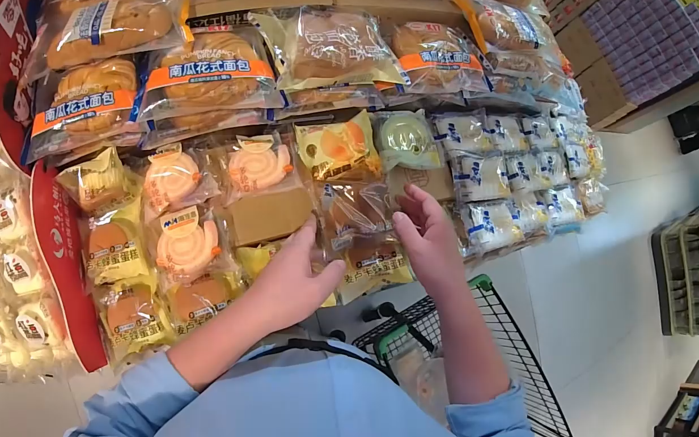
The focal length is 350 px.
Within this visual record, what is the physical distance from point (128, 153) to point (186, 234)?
0.501ft

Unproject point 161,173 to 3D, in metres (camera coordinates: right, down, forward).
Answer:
(-0.242, -0.063, 0.405)

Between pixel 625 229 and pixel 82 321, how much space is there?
3.051 m

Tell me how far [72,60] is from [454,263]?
1.715 feet

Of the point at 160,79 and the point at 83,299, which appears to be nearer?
the point at 160,79

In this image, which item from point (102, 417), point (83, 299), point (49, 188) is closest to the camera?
point (102, 417)

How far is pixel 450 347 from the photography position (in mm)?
412

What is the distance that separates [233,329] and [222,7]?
0.381m

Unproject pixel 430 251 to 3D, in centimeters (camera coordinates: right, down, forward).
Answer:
(9.8, 3.8, 41.5)

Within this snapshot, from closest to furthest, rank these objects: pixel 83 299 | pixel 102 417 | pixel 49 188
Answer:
pixel 102 417, pixel 49 188, pixel 83 299

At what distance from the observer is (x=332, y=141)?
47.7cm

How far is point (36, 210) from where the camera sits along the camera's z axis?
0.271 meters

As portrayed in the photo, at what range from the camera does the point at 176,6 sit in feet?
1.030

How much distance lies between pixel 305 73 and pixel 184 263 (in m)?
0.267

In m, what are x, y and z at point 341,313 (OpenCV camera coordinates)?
(-0.034, 0.415, 1.496)

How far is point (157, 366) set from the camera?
289 mm

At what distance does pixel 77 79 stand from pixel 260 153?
10.35 inches

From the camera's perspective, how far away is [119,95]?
29.8cm

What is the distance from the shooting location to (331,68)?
36.9 cm

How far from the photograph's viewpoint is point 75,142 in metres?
0.304

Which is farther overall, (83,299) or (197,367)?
(83,299)

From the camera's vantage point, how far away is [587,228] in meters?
1.991

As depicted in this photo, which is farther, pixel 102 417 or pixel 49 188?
pixel 49 188
